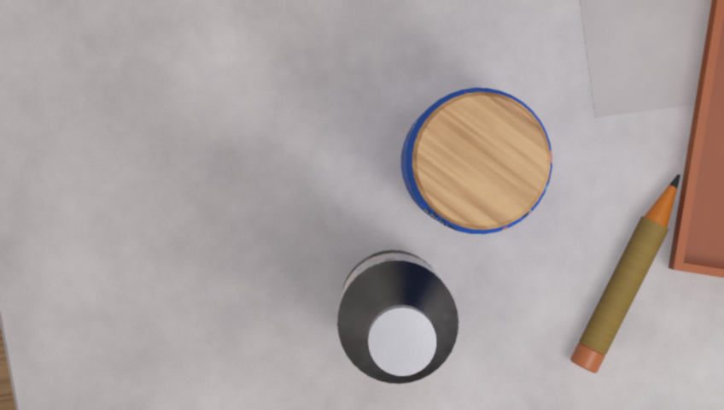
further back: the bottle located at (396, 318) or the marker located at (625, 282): marker
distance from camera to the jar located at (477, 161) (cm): 85.3
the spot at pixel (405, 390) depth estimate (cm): 99.6
